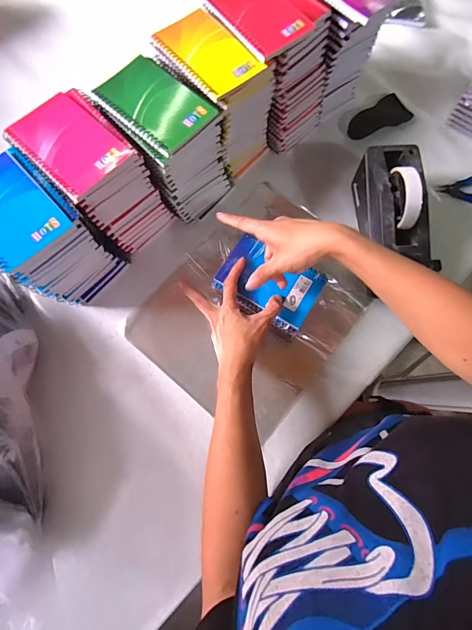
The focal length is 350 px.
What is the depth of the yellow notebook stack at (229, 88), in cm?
50.2
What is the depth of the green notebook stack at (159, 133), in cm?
48.2
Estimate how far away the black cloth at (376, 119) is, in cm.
62.0
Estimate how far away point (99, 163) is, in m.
0.422
